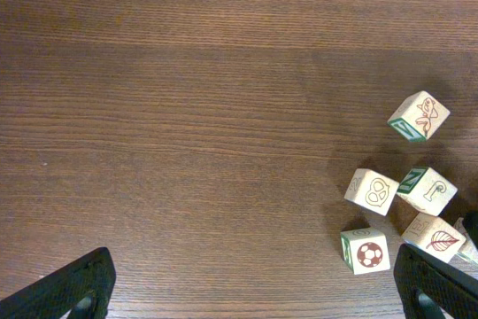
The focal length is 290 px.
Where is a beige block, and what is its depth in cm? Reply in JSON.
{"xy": [371, 191], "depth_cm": 24.0}
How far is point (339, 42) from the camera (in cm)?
27.5
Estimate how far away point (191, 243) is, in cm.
27.3
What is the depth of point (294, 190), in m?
0.27
